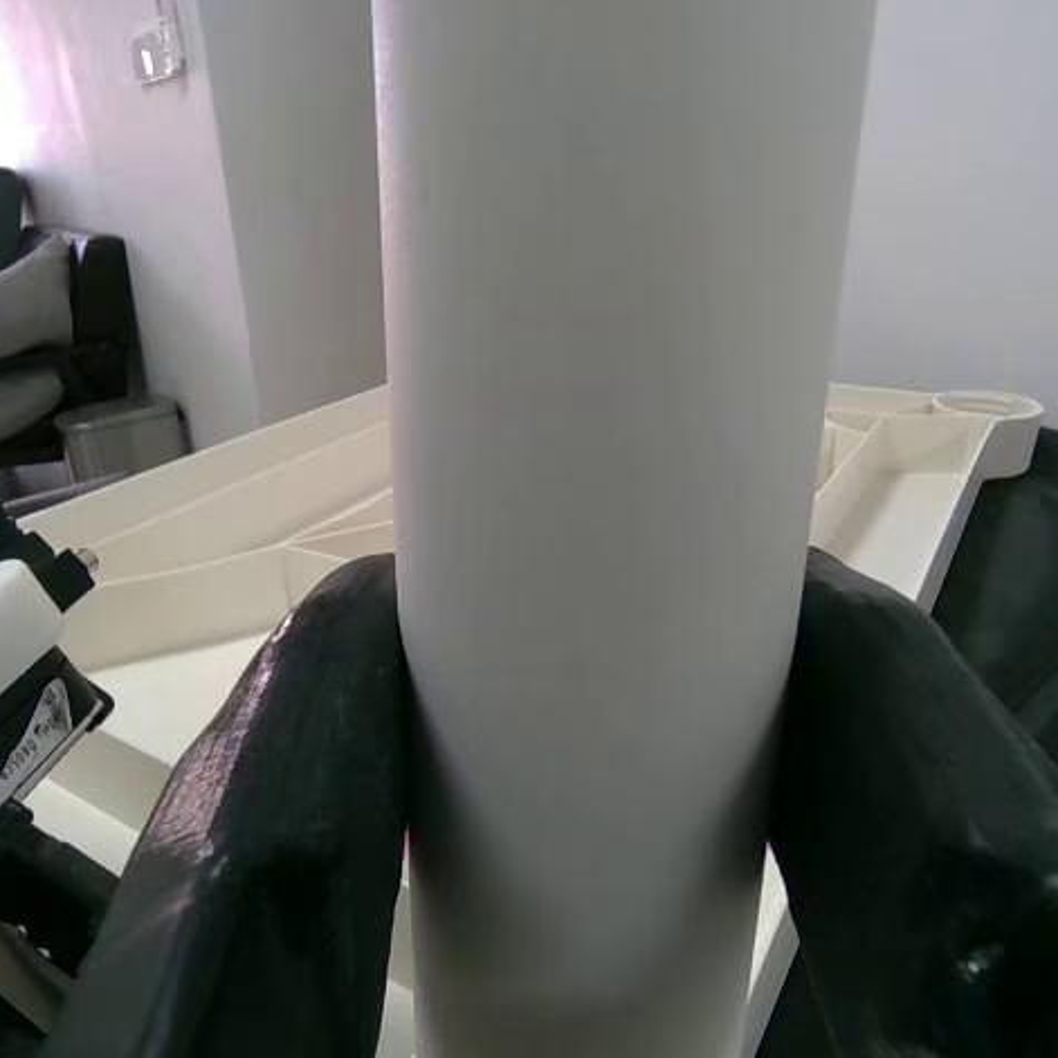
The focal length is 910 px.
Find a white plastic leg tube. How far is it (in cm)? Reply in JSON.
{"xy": [618, 158], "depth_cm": 5.7}
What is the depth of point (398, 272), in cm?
6.7
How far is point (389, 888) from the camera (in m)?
0.07
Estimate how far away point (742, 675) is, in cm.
6.8
